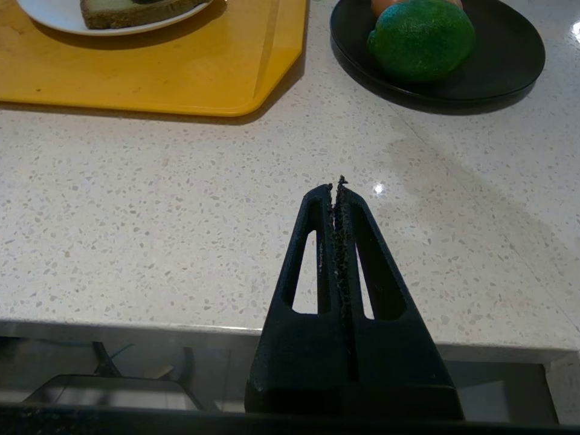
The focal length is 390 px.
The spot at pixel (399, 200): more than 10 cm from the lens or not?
yes
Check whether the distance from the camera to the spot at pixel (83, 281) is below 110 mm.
no
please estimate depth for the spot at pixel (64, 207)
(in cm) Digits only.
26.7
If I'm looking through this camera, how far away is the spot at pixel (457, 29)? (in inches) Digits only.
11.8
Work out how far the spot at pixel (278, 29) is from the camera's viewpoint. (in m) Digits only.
0.341
